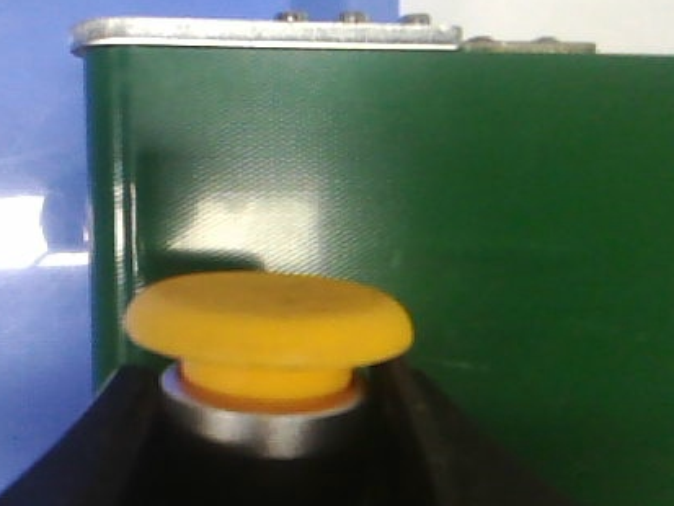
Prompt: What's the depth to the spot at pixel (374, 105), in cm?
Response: 17.1 cm

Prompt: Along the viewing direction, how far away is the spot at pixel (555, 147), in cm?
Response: 18.3 cm

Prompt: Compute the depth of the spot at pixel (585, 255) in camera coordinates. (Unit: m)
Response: 0.186 m

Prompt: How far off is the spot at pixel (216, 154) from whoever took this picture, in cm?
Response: 16.4 cm

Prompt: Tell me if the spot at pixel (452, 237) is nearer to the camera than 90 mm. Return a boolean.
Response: false

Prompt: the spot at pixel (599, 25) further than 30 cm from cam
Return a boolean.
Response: false

